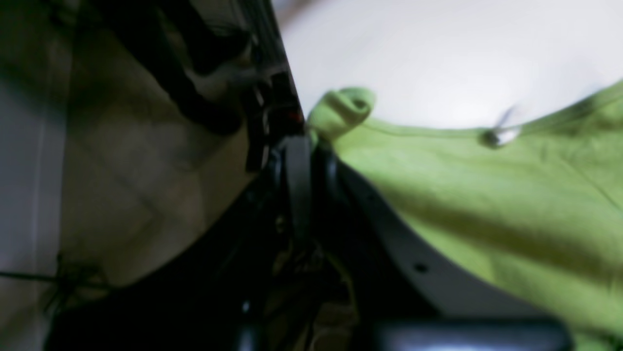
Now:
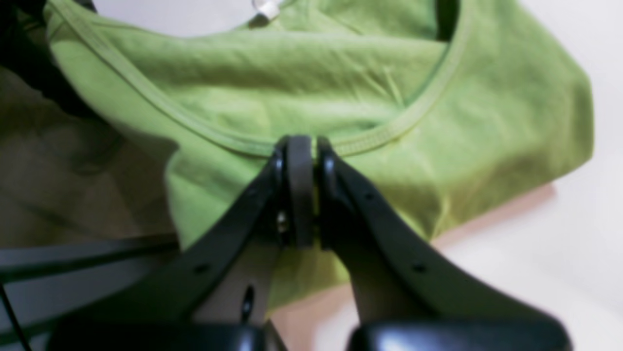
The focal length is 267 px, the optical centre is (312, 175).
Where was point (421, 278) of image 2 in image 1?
on the gripper
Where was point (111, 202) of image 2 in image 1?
[191, 195]
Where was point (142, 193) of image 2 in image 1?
[218, 195]
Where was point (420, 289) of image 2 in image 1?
on the gripper
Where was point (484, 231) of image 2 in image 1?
out of view
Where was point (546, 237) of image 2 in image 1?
out of view
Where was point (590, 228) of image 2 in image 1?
out of view
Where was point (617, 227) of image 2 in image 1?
out of view
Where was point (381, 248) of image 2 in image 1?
on the gripper
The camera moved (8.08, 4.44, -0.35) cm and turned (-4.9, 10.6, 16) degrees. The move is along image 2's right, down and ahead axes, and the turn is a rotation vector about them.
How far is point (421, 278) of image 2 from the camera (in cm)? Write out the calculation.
In image 1: it moves with the camera, so can't triangulate
Depth by eye ≈ 5.3 cm
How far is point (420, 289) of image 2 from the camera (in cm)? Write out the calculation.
In image 1: it moves with the camera, so can't triangulate
Depth by eye ≈ 5.1 cm
